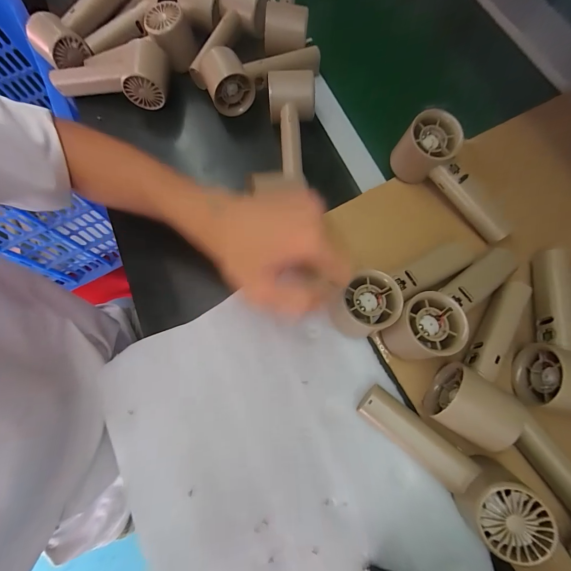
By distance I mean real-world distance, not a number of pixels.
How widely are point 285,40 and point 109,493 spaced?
0.646m

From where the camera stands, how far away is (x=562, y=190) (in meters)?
0.375

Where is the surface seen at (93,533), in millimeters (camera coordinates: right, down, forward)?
(-244, 316, 364)

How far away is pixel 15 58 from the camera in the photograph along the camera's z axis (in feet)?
1.830

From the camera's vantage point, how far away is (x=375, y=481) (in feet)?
0.881

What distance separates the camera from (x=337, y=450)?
277mm

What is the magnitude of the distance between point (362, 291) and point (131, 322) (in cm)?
38.5

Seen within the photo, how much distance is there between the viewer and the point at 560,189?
376mm

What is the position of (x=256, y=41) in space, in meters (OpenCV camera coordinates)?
(-0.044, -0.367, 0.436)

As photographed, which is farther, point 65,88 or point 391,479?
point 65,88

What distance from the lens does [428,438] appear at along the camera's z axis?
0.254 metres

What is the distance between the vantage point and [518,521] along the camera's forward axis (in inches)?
8.45

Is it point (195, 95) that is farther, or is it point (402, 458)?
point (195, 95)

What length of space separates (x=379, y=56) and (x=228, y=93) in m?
0.602

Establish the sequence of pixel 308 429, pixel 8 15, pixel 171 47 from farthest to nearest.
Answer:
pixel 8 15 > pixel 171 47 > pixel 308 429

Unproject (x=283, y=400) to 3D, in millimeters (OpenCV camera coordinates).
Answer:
(-2, 121, 300)

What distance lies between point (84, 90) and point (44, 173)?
246 mm

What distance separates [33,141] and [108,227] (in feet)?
1.109

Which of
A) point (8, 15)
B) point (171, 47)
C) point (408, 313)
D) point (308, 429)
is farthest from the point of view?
point (8, 15)

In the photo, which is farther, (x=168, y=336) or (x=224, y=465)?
(x=168, y=336)

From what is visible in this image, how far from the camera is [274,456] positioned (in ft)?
0.918

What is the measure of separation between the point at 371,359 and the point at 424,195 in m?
0.202

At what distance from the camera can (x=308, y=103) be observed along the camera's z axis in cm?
36.8
